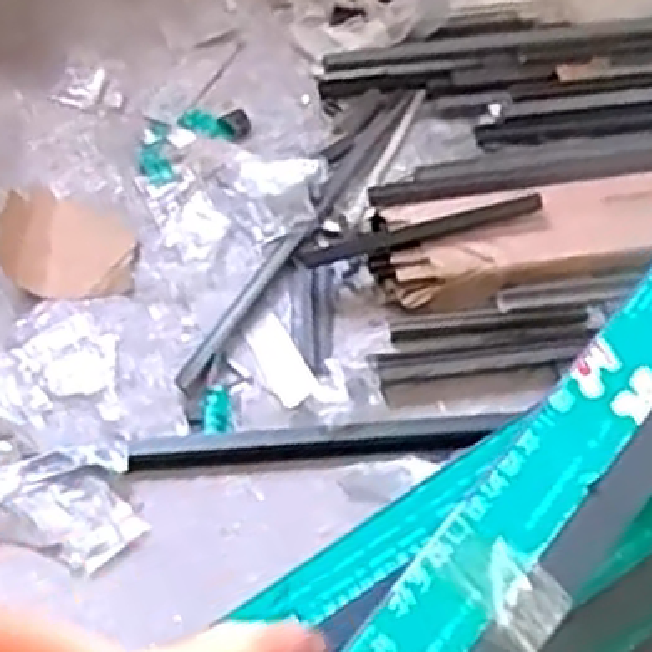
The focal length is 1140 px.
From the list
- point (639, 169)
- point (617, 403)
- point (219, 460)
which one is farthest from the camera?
point (639, 169)

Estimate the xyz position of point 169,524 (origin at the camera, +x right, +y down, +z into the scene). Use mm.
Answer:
(-209, 262, 1516)

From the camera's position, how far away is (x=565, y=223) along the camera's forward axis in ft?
5.549

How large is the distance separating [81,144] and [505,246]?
2.221 ft

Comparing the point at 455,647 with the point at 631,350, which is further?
the point at 631,350

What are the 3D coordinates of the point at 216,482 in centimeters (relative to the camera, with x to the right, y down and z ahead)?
(-15.0, 21.0, 154.8)

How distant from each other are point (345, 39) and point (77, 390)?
732mm

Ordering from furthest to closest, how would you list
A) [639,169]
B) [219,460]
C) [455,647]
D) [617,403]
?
[639,169] → [219,460] → [617,403] → [455,647]

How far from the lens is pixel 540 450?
0.615m

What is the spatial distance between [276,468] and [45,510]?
0.314m

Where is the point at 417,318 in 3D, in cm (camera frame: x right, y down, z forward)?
(12.5, -1.2, 166.2)

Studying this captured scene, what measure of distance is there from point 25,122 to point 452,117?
684 millimetres

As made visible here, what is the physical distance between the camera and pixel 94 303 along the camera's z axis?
1651 mm

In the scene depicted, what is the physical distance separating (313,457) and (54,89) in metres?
0.769

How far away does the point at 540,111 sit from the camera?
183.9cm

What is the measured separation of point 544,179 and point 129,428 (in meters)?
0.709

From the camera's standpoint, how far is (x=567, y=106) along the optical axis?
1842 mm

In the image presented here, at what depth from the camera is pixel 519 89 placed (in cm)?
186.1

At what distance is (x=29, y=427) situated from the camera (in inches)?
60.02

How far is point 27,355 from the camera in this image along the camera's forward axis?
5.220ft

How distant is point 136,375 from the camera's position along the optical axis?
1.610 meters

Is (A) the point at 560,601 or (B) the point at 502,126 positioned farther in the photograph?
(B) the point at 502,126

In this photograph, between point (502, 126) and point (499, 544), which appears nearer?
point (499, 544)
